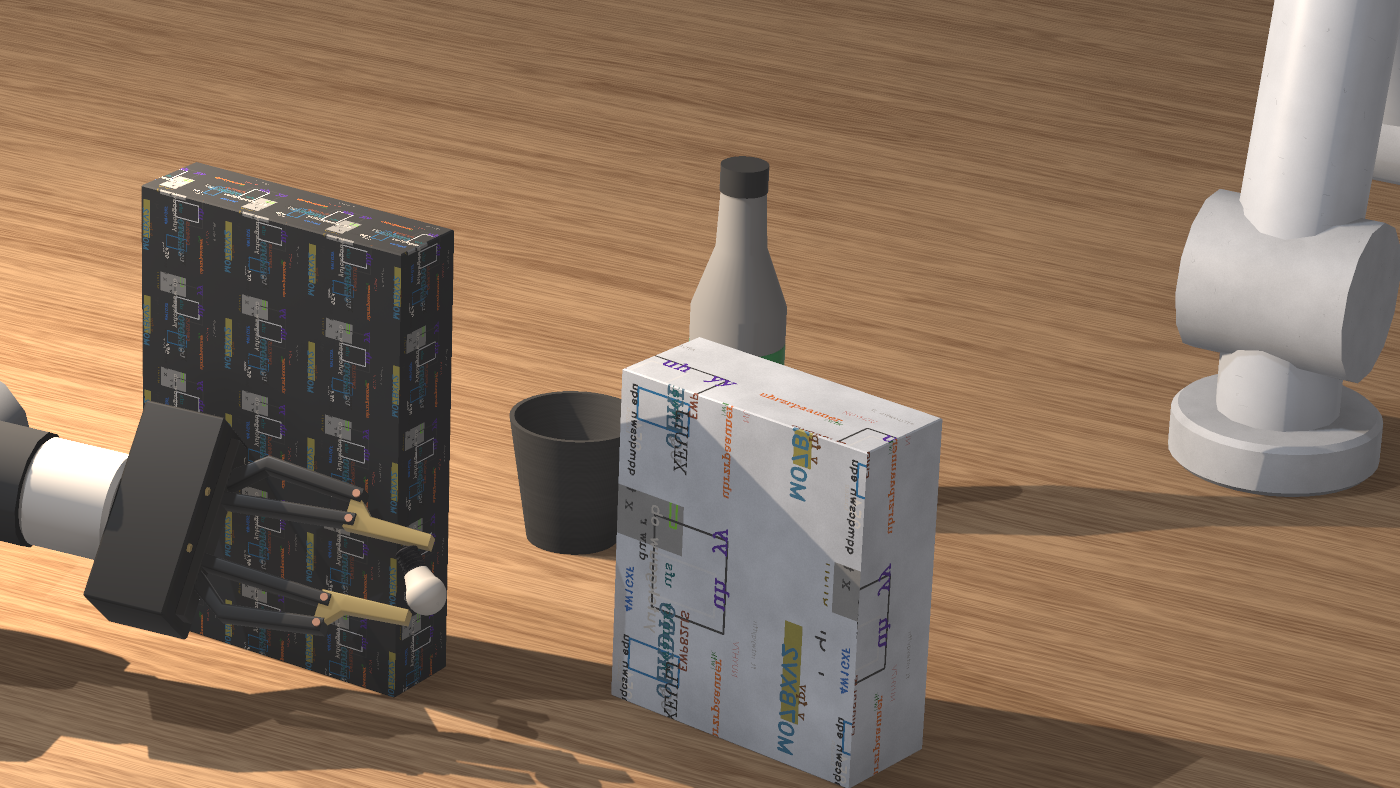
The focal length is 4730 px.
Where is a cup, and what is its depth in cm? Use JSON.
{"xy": [568, 469], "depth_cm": 288.3}
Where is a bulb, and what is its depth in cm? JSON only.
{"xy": [420, 583], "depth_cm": 264.0}
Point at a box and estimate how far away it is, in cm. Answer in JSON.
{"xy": [313, 391], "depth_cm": 268.1}
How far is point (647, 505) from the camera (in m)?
2.673
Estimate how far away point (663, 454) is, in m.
2.654
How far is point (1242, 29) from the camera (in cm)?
395.1
